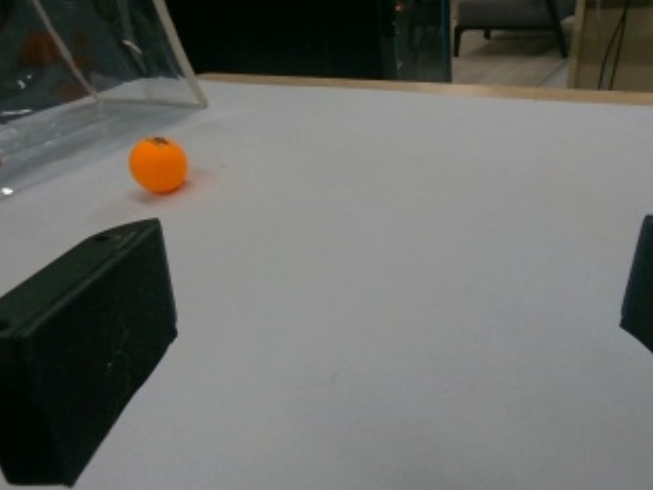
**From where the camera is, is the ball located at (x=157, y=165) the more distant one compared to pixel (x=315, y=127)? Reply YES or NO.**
NO.

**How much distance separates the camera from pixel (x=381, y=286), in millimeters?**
217 millimeters.

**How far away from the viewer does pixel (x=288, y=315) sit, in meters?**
0.213 meters.

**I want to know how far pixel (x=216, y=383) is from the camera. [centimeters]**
18.8 centimeters.

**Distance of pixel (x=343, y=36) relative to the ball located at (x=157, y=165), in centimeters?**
146.0 centimeters.

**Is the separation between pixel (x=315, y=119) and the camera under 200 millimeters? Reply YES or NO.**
NO.

